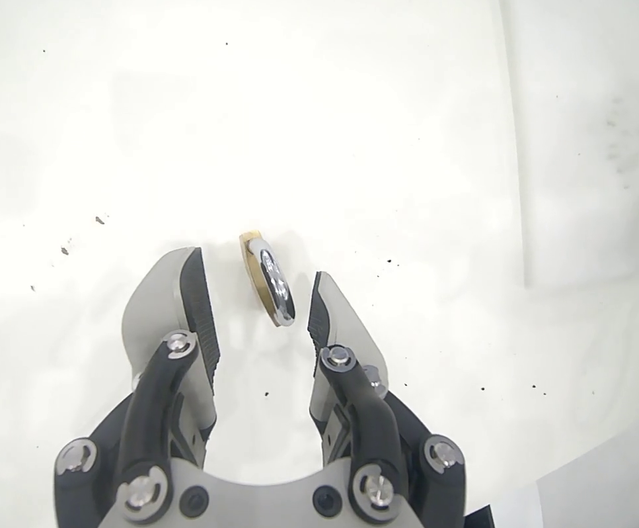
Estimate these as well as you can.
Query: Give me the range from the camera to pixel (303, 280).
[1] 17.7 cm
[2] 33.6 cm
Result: 1
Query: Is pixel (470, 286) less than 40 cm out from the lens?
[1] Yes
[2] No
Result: 1
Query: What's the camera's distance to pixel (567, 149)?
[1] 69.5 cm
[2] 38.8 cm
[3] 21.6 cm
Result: 3
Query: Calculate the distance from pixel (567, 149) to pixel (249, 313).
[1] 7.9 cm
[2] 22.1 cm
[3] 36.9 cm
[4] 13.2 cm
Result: 2
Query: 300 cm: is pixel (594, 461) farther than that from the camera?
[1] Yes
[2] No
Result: 2
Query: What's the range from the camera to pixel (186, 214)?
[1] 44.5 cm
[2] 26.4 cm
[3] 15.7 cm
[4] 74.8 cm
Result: 3
